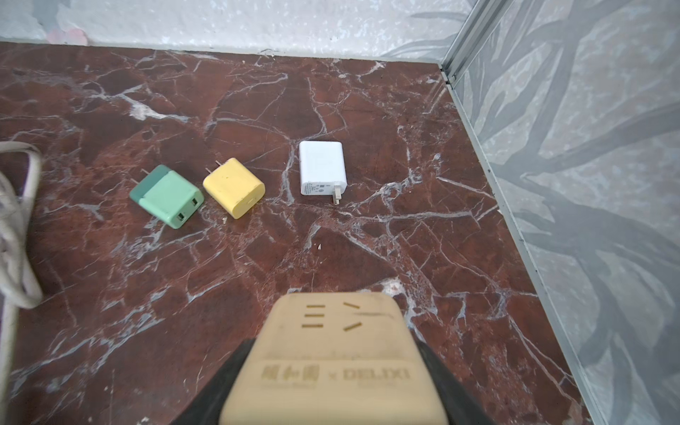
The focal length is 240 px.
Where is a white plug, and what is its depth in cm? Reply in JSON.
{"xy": [322, 161], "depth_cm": 26.5}
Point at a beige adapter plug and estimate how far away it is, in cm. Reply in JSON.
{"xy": [334, 366], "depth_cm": 6.7}
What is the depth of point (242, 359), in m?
0.080
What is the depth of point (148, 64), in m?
0.310
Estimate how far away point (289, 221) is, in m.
0.263
